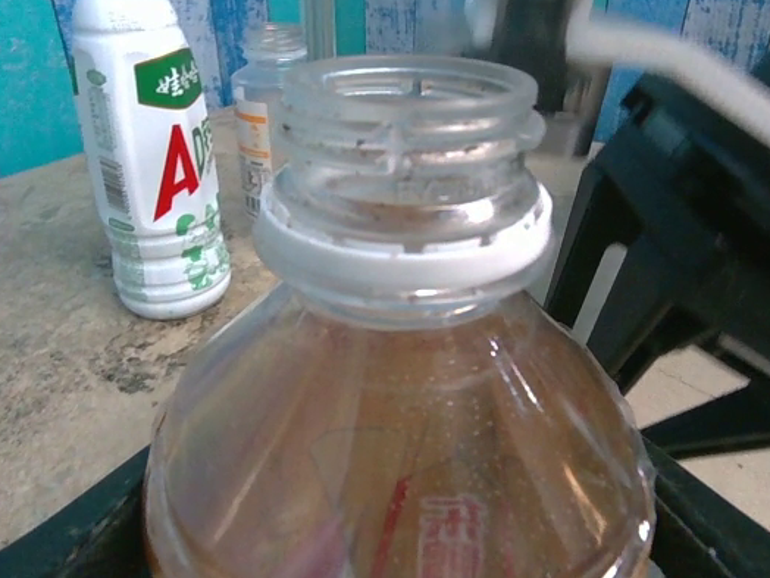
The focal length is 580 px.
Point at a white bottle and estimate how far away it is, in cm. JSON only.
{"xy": [135, 80], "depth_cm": 26.8}
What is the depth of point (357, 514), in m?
0.059
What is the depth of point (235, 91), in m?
0.358
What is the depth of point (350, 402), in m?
0.064
